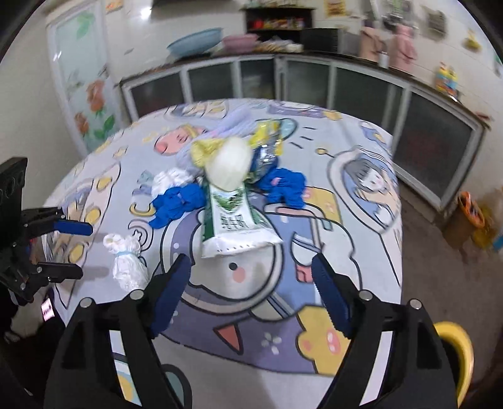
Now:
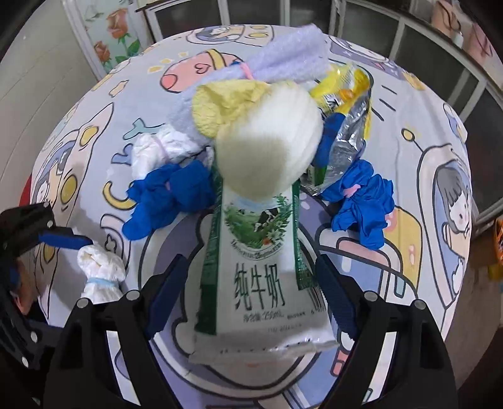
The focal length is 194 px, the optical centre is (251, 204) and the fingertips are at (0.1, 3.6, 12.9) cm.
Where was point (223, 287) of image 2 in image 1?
[216, 220]
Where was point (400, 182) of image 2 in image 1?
[313, 175]
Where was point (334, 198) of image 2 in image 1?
[266, 187]
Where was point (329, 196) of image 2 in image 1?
[263, 186]
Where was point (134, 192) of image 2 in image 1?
[158, 201]
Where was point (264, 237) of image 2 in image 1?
[232, 205]
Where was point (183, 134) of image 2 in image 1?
[184, 170]
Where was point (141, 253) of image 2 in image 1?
[162, 235]
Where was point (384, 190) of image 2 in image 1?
[295, 177]
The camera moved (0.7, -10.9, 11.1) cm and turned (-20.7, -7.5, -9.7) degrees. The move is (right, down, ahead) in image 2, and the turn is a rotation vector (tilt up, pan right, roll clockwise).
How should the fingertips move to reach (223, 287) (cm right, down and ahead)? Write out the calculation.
In image 1: (216, 220)
Lens distortion: small
Without the rotation = (216, 220) rotated by (20.7, 7.5, 9.7) degrees = (245, 145)
Parallax in y = 145 − 287 = -142 px
Pixels from centre = 145 − 204 = -59 px
Depth = (focal length × move down − pixels from centre × move ahead) / parallax = (194 × (-10.9) − (-59) × 11.1) / (-142) = (-2114.6 − (-654.9)) / (-142) = -1459.7 / (-142) = 10.3 cm
Right of the camera ≈ -1.6 cm
Down from the camera ≈ 4.7 cm
From the fingertips = (right, down, depth) − fingertips = (-1.6, 4.7, 10.3) − (0.1, 3.6, 12.9) = (-1.7, 1.1, -2.6) cm
Between the fingers? maybe
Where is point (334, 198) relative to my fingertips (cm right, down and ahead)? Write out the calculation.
In image 1: (266, 187)
Lens distortion: small
Without the rotation = (266, 187) rotated by (20.7, 7.5, 9.7) degrees = (305, 115)
Parallax in y = 115 − 198 = -83 px
Pixels from centre = 115 − 204 = -89 px
Depth = (focal length × move down − pixels from centre × move ahead) / parallax = (194 × (-10.9) − (-89) × 11.1) / (-83) = (-2114.6 − (-987.9)) / (-83) = -1126.7 / (-83) = 13.6 cm
Right of the camera ≈ 6.1 cm
Down from the camera ≈ -0.4 cm
From the fingertips = (right, down, depth) − fingertips = (6.1, -0.4, 13.6) − (0.1, 3.6, 12.9) = (6.0, -4.0, 0.7) cm
Between the fingers? no
